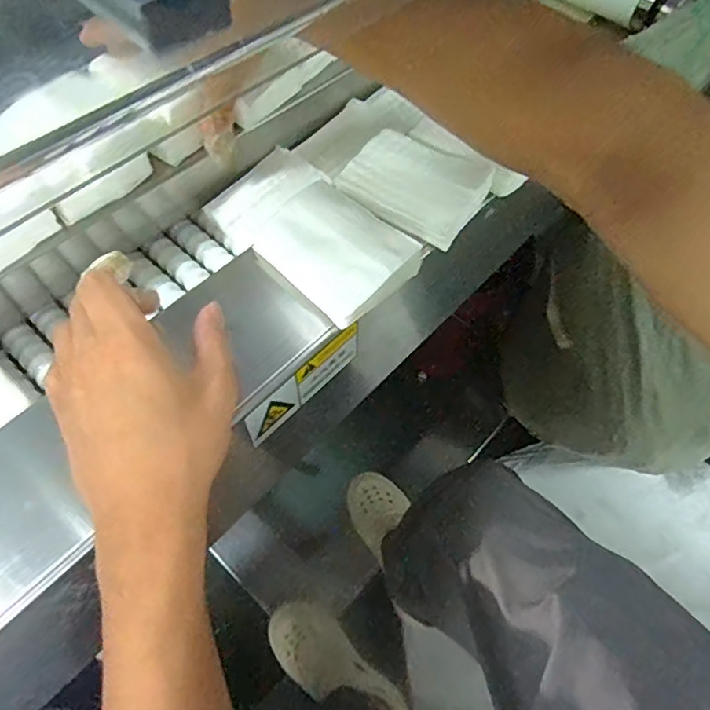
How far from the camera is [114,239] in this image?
1.655 feet

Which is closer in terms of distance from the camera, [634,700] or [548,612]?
[634,700]

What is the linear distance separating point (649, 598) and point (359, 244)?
1.348 feet

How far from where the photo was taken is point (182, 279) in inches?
19.20

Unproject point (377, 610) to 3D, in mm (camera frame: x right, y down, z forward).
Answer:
(42, 483, 1083)

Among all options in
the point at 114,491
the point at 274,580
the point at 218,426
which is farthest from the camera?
the point at 274,580

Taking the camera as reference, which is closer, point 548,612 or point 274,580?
point 548,612

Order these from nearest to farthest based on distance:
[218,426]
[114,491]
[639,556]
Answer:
1. [114,491]
2. [218,426]
3. [639,556]

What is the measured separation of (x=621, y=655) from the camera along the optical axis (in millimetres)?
470

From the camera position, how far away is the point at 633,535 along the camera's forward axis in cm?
122.2

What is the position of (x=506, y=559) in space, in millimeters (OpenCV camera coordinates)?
(141, 190, 530)

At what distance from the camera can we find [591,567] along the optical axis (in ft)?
1.708

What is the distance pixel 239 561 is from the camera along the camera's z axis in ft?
3.452

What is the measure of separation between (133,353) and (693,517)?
1.320 metres

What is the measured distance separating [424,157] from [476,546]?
359mm

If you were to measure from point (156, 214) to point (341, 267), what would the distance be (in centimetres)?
23.0

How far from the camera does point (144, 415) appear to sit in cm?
28.8

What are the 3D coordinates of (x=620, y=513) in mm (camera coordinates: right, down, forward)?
(577, 342, 1234)

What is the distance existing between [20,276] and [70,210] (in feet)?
0.323

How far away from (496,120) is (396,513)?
83.5 centimetres

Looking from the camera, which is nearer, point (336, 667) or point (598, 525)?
point (336, 667)

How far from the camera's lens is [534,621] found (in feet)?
1.669

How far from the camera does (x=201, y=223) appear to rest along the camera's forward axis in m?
0.514
